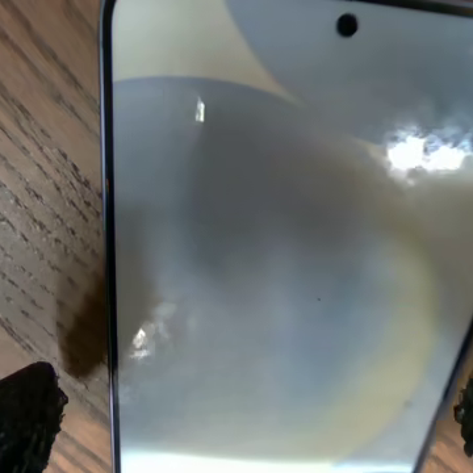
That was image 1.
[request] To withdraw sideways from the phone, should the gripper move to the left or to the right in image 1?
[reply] Left.
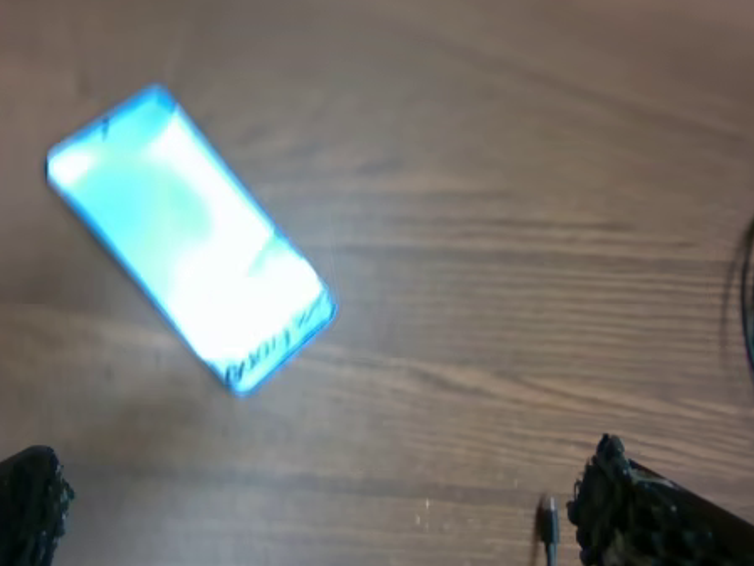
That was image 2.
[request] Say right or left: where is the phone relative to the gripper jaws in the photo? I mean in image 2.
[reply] Left.
